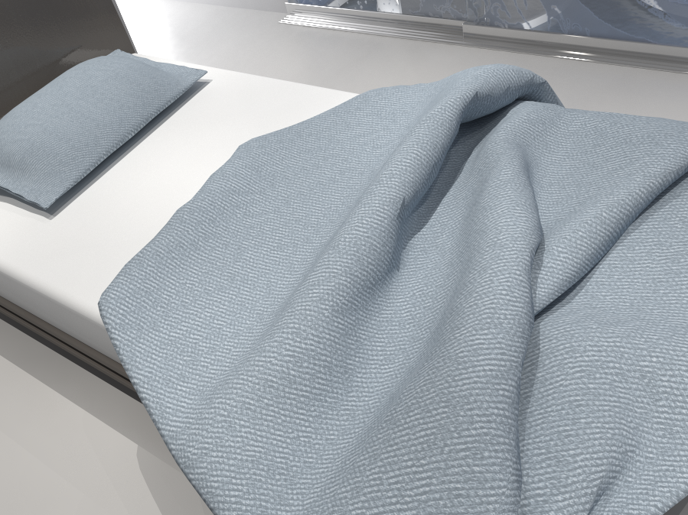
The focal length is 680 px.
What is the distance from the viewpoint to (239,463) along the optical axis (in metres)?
1.09

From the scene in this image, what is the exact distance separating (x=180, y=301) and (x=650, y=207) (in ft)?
3.21

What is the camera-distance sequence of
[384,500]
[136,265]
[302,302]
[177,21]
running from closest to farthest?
[384,500]
[302,302]
[136,265]
[177,21]

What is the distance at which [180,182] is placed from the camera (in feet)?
5.97

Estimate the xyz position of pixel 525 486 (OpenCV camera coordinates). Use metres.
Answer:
(0.26, 0.32, 0.96)

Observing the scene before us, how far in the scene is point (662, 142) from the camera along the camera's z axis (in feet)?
4.63

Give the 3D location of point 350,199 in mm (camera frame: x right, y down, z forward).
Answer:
(16, -133, 1563)

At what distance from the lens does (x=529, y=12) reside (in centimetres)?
274

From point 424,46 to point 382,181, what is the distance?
182 centimetres

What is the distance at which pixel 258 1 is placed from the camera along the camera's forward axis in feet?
11.9

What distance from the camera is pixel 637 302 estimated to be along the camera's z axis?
3.93ft

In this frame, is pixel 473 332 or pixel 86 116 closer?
pixel 473 332

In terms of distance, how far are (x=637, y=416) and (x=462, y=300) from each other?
317 millimetres

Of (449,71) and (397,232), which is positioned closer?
(397,232)

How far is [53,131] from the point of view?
1.89 metres

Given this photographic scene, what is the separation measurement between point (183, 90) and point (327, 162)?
685 mm

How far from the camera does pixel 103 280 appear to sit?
1581mm

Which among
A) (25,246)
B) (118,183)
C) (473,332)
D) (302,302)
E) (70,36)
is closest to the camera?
(473,332)

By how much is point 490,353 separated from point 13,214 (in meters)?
1.43

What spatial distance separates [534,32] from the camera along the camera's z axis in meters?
2.78

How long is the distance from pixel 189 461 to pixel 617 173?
1.00m

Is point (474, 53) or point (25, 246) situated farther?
point (474, 53)

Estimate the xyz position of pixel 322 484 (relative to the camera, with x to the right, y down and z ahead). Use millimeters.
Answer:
(-33, 353, 1050)
